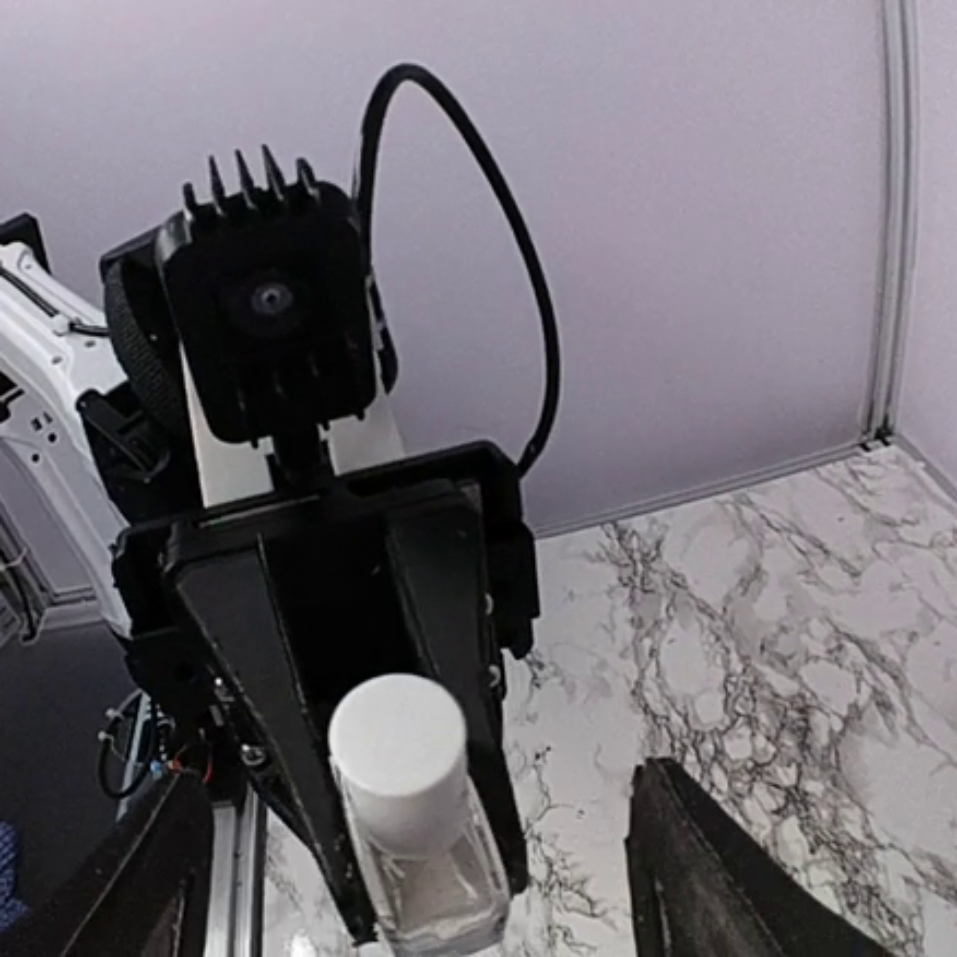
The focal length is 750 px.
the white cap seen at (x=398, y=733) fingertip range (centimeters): 1.9
